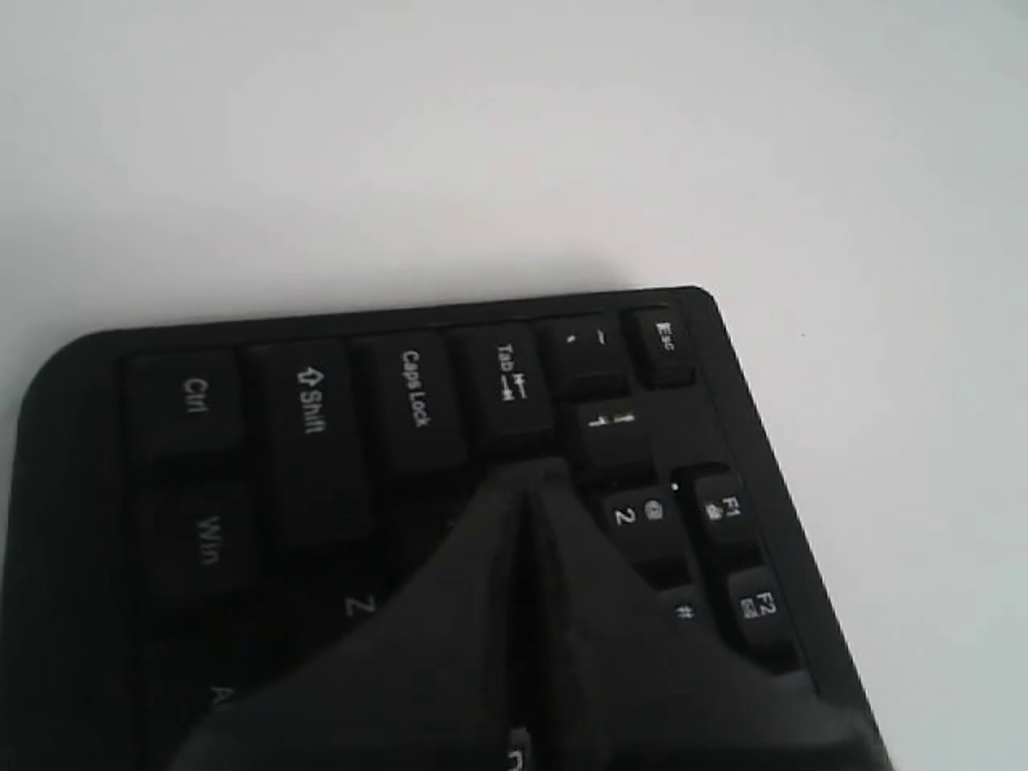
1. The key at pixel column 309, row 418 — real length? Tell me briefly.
About 37 mm.
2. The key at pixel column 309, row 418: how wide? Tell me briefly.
Around 15 mm, I'd say.
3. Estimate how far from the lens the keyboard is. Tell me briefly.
Close to 130 mm.
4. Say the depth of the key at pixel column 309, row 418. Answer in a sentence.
The key at pixel column 309, row 418 sits about 139 mm away.
